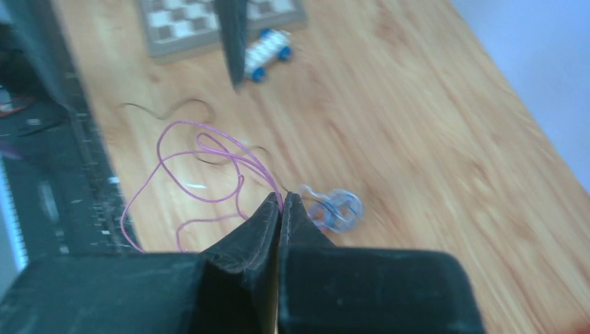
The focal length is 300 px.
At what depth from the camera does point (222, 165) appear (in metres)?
0.494

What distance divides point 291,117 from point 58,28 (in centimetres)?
46.3

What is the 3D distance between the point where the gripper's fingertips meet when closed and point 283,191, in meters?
0.339

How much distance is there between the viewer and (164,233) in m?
0.464

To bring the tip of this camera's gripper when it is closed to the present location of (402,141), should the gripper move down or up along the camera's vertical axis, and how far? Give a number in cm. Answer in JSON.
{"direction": "up", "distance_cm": 5.9}

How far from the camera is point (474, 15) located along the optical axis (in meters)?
0.559

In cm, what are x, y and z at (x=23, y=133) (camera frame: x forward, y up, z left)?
(48.9, 5.3, 44.4)

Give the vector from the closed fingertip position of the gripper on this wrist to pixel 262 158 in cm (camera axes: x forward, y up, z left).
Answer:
(35.0, 2.8, 4.3)

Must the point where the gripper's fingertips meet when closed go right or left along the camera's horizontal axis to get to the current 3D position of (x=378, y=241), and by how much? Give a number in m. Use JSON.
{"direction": "right", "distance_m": 0.144}

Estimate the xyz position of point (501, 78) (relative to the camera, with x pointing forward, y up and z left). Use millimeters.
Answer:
(553, 161, -392)

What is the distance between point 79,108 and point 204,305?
1.976ft

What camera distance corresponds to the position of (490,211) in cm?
49.0

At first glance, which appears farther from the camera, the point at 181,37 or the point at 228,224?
the point at 181,37

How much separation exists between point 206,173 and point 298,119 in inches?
7.08

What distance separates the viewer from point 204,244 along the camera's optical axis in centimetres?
46.2

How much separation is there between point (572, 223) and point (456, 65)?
0.332m

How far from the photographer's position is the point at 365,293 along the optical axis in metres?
0.031

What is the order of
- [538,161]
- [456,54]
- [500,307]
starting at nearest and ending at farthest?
[500,307] → [538,161] → [456,54]

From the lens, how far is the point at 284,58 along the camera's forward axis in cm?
53.2

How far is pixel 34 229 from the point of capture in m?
0.450

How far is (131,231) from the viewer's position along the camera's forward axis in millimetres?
464

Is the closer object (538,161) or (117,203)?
(117,203)

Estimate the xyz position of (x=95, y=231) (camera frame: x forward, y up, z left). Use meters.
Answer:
(0.458, -0.102, 0.304)

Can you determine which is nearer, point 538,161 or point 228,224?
point 228,224

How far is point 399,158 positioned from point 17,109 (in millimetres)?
647

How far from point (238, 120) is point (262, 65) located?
0.105 metres

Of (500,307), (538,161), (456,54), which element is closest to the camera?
(500,307)
